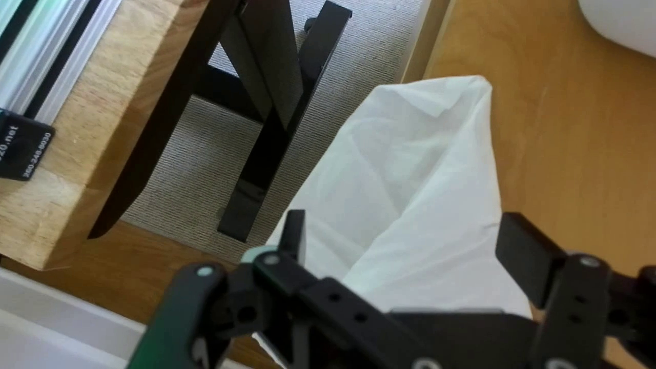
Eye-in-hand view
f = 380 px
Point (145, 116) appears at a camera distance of 26.8 cm.
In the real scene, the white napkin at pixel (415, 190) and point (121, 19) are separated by 22.1 cm, point to point.
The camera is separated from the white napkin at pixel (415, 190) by 20.1 cm.
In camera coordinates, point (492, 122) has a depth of 21.5 cm.
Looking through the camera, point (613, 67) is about 21.9 cm away.
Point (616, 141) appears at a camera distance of 21.5 cm.
